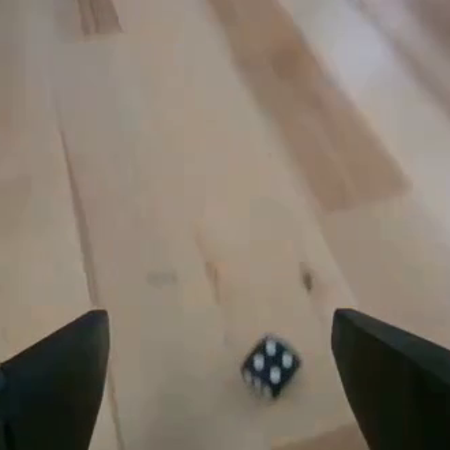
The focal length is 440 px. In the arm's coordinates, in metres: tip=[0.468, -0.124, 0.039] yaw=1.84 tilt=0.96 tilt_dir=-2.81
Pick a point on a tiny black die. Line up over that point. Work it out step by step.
Tiny black die: pixel (270, 364)
Going straight down, the gripper lands at: (231, 381)
Offset right in the picture ≈ 0.012 m
Offset up in the picture ≈ 0.004 m
Picture right, in the arm's axes = (cos(yaw), sin(yaw)) = (cos(1.84), sin(1.84)) = (-0.266, 0.964)
Picture up, in the arm's axes = (-sin(yaw), cos(yaw)) = (-0.964, -0.266)
Move = offset right × picture right + offset up × picture up = 0.012 × (-0.266, 0.964) + 0.004 × (-0.964, -0.266) = (-0.007, 0.011) m
Target = tip + move = (0.468, -0.124) + (-0.007, 0.011) = (0.461, -0.113) m
Distance to move = √((-0.007)² + 0.011²) = 0.013 m
Lined up already (within 0.02 m)? 0.013 < 0.02, so yes
